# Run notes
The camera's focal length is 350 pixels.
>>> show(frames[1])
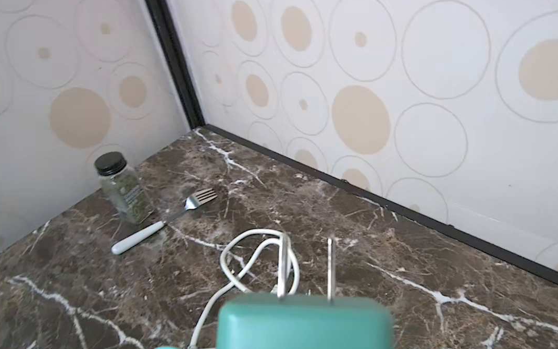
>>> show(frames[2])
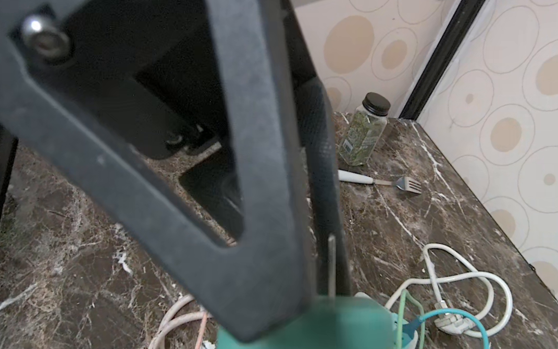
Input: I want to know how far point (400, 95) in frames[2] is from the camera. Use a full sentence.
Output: Point (400, 95) in frames[2] lies at roughly 82.6 centimetres from the camera.
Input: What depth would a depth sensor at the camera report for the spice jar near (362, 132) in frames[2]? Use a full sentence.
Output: Looking through the camera, the spice jar near (362, 132) in frames[2] is about 56.1 centimetres away.
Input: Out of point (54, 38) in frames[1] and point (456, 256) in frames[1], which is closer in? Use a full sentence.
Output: Of point (54, 38) in frames[1] and point (456, 256) in frames[1], nearest the camera position is point (456, 256) in frames[1].
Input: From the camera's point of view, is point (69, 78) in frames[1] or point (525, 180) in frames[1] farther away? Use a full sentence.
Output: Depth comparison of point (525, 180) in frames[1] and point (69, 78) in frames[1]: the farther is point (69, 78) in frames[1].
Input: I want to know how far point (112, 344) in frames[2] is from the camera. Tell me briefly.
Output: Point (112, 344) in frames[2] sits 30.2 centimetres from the camera.
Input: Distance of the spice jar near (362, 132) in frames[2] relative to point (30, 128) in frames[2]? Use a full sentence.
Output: Point (30, 128) in frames[2] and the spice jar near (362, 132) in frames[2] are 52.7 centimetres apart.
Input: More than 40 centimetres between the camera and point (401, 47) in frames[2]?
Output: yep
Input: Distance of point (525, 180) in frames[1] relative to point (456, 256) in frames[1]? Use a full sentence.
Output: As the crow flies, point (456, 256) in frames[1] to point (525, 180) in frames[1] is 11.9 centimetres.
